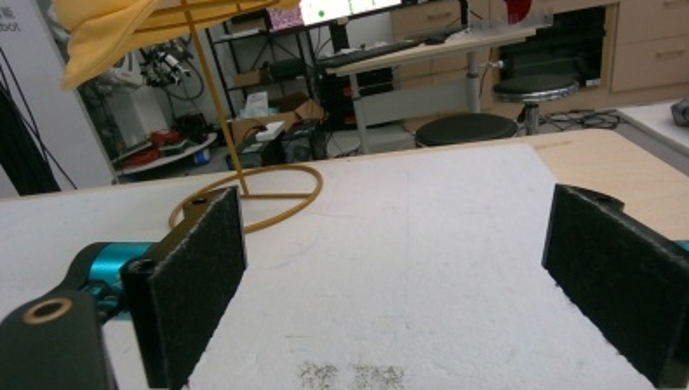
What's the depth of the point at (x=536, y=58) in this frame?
2.38 meters
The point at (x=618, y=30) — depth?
2.13 meters
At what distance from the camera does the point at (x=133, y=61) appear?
2.64 meters
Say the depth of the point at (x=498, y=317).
0.19 meters
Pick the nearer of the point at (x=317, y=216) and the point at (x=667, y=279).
the point at (x=667, y=279)
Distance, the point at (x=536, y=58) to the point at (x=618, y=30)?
0.44 meters
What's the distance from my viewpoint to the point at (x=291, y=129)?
1.94 meters
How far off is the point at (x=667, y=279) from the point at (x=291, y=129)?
1.94 meters
